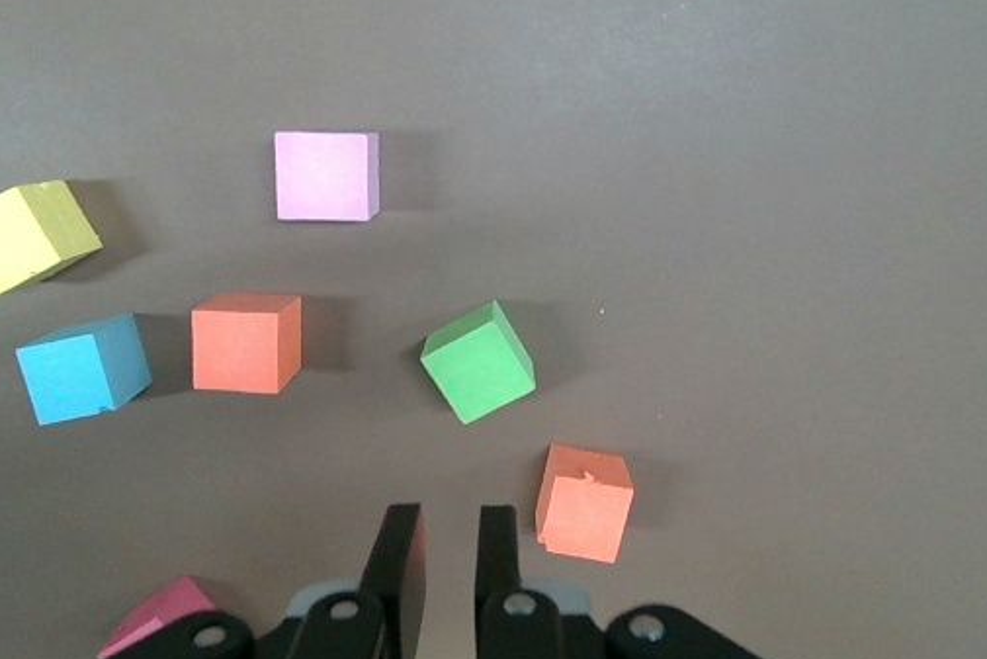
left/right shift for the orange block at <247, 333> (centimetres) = 16.5 left
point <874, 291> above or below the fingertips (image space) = above
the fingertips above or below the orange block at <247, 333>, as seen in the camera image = below
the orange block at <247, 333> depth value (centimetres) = 53.2
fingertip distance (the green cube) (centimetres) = 37.2
